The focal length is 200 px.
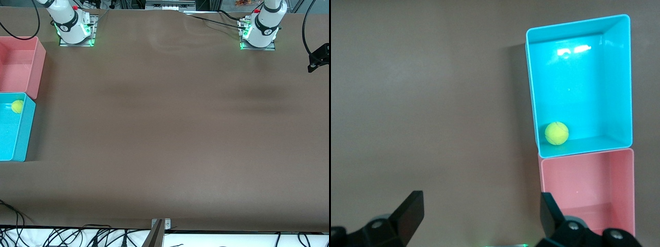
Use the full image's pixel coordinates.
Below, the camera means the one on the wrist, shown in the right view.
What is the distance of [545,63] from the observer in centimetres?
56.6

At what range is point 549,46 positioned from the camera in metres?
0.56

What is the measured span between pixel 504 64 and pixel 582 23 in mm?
219

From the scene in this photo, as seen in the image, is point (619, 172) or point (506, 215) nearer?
point (619, 172)

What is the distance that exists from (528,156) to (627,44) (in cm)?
38.7

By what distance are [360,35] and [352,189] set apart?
488 mm

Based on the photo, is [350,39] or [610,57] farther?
[350,39]

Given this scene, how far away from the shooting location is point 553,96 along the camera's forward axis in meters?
0.58

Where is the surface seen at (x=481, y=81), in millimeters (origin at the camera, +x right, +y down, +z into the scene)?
(-43, -123, 580)

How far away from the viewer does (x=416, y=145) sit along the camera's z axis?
62.1 cm

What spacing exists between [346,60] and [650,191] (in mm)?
1015

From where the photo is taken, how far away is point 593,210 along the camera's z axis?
64.4cm

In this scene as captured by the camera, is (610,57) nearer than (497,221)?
Yes

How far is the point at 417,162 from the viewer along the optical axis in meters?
0.63

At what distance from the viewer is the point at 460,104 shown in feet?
1.95

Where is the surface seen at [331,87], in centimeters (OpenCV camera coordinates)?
(-49.8, -11.0, 59.3)

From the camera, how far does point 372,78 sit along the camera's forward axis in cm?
58.5
